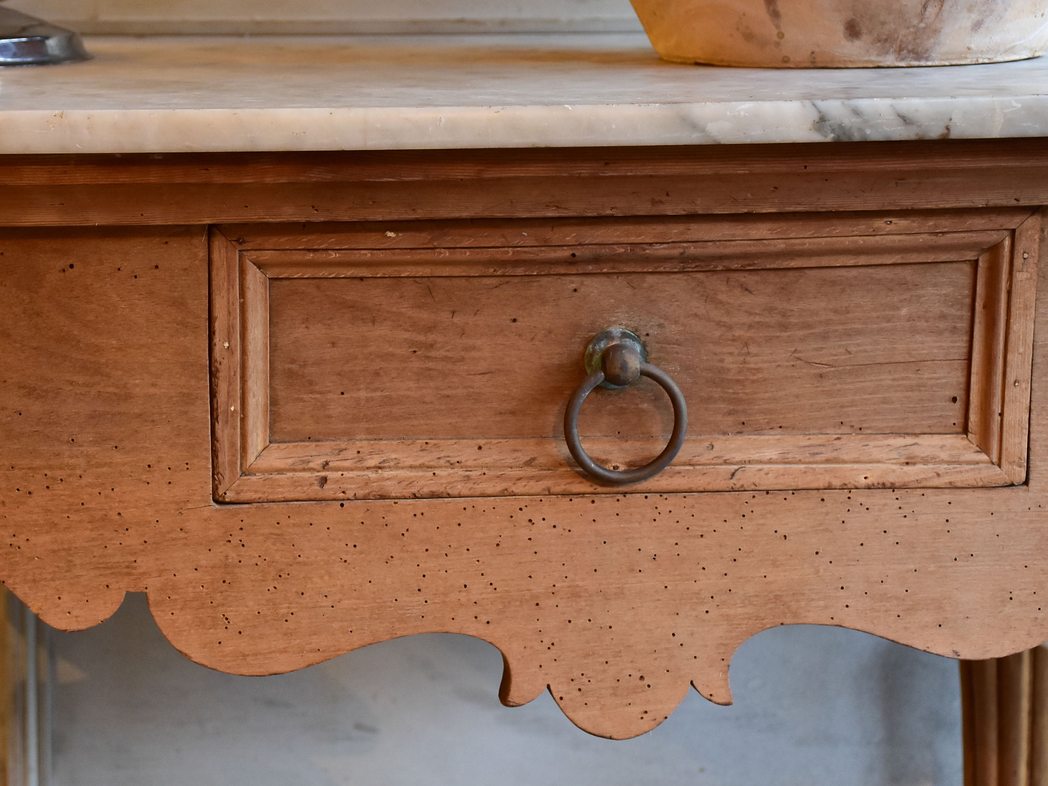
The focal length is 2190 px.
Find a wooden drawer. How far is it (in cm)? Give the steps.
Pixel: (698, 308)
Edge pixels: (215, 366), (1032, 340)
Size in the image = √((1032 − 215)² + (366 − 340)²) = 817 px
True size ≈ 39.3 cm
Distance from the camera = focal length × true size ÷ size in the image = 2190 × 39.3 ÷ 817 = 105.3 cm
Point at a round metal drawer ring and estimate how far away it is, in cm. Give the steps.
Pixel: (622, 372)
Edge pixels: (617, 329), (625, 484)
Size in the image = √((625 − 617)² + (484 − 329)²) = 155 px
True size ≈ 7.4 cm
Distance from the camera = focal length × true size ÷ size in the image = 2190 × 7.4 ÷ 155 = 104.6 cm
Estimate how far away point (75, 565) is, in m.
1.054
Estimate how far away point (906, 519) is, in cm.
107.3
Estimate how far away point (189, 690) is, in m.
1.558
